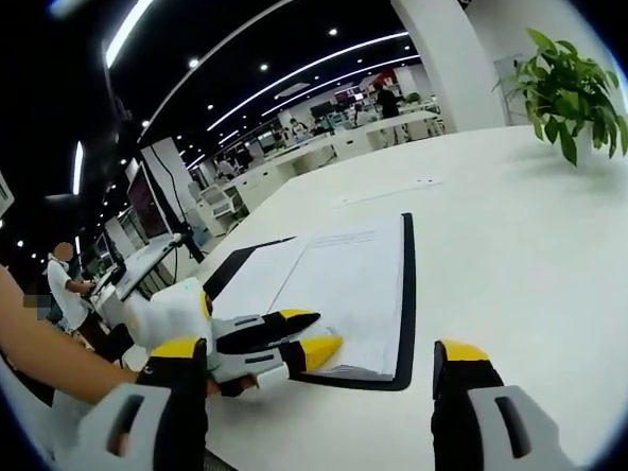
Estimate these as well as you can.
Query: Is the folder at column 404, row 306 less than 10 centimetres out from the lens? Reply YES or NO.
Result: NO
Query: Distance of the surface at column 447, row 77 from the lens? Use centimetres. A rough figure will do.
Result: The depth is 169 centimetres.
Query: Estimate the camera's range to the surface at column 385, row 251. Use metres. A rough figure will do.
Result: The surface at column 385, row 251 sits about 0.32 metres away.
